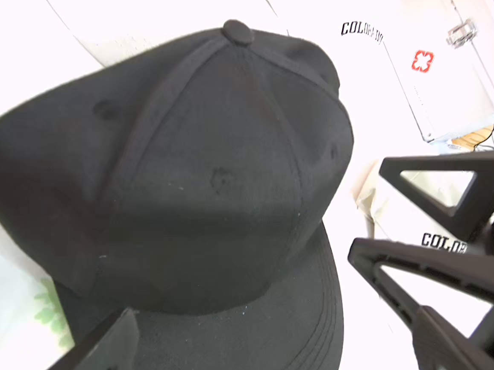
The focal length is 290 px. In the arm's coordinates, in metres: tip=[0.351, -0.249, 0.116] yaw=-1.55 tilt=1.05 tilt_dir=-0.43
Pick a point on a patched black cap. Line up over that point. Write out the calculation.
Patched black cap: at (160, 177)
Going straight down, the gripper lands at: (188, 315)
Gap right in the image ≈ -0.040 m
Gap up in the image ≈ 0.046 m
Image right, in the arm's axes = (cos(yaw), sin(yaw)) = (cos(-1.55), sin(-1.55)) = (0.021, -1.000)
Image up, in the arm's axes = (-sin(yaw), cos(yaw)) = (1.000, 0.021)
Move = gap right × image right + gap up × image up = -0.040 × (0.021, -1.000) + 0.046 × (1.000, 0.021) = (0.045, 0.041) m
Target = tip + move = (0.351, -0.249) + (0.045, 0.041) = (0.396, -0.208) m
Distance to move = √(0.045² + 0.041²) = 0.061 m
Lined up already (within 0.02 m)? 0.061 ≥ 0.02, so no
